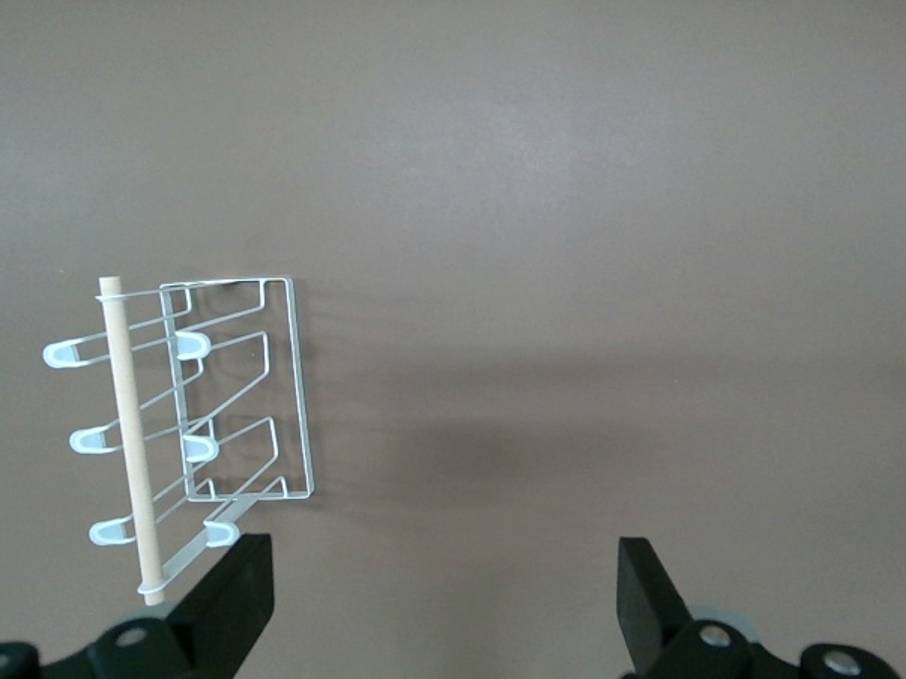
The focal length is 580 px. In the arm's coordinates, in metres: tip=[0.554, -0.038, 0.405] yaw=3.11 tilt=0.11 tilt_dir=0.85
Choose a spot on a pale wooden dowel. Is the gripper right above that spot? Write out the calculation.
Pale wooden dowel: at (114, 314)
Spot straight below the gripper: (505, 315)
Offset right in the picture ≈ -0.271 m
Offset up in the picture ≈ 0.029 m
Picture right, in the arm's axes = (cos(yaw), sin(yaw)) = (cos(3.11), sin(3.11)) = (-1.000, 0.032)
Picture up, in the arm's axes = (-sin(yaw), cos(yaw)) = (-0.032, -1.000)
Move = offset right × picture right + offset up × picture up = -0.271 × (-1.000, 0.032) + 0.029 × (-0.032, -1.000) = (0.270, -0.038) m
Goal = tip + move = (0.554, -0.038) + (0.270, -0.038) = (0.824, -0.076) m
Length of the move = √(0.270² + (-0.038)²) = 0.273 m
Lined up (within 0.02 m)? 0.273 ≥ 0.02, so no
